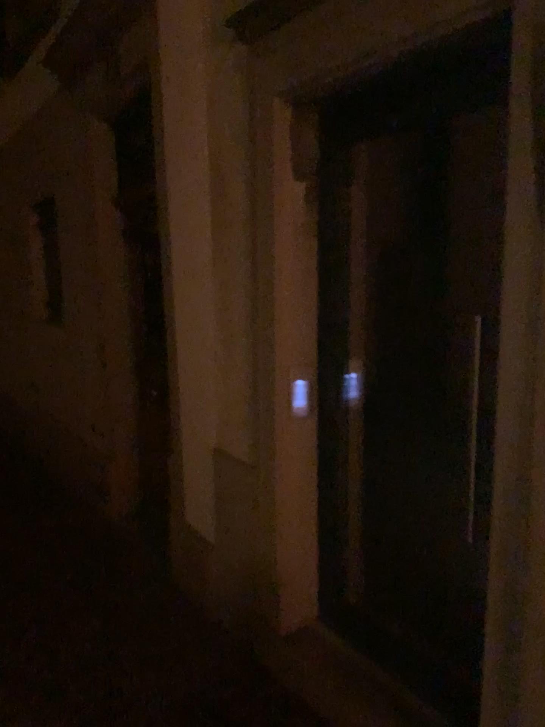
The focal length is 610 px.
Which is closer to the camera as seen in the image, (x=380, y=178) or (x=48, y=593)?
(x=380, y=178)

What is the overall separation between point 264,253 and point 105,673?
176 cm

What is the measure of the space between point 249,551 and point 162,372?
157cm

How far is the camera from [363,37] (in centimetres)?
167

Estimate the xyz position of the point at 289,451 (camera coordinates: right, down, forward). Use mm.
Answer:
(67, 353, 2252)

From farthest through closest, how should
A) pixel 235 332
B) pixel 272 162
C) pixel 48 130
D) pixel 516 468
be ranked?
1. pixel 48 130
2. pixel 235 332
3. pixel 272 162
4. pixel 516 468

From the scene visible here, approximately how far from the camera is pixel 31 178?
4676mm

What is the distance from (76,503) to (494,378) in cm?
375

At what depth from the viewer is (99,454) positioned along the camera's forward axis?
14.1 feet

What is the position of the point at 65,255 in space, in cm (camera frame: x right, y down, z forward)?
(-149, -72, 442)

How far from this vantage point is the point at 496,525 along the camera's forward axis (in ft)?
4.65

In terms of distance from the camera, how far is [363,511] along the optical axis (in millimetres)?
2139

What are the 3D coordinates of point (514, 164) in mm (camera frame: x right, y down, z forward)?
(519, -408, 1311)

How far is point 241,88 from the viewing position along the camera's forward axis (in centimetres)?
223

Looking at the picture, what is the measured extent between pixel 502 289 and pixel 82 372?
3616mm

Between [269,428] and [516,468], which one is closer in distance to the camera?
[516,468]

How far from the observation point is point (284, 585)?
90.8 inches

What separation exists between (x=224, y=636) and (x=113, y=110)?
2851 mm

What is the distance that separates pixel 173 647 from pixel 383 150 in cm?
213

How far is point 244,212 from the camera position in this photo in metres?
2.31

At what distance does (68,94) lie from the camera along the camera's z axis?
3.81m

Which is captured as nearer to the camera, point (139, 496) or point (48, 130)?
point (139, 496)

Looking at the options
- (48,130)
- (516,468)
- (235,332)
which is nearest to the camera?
(516,468)
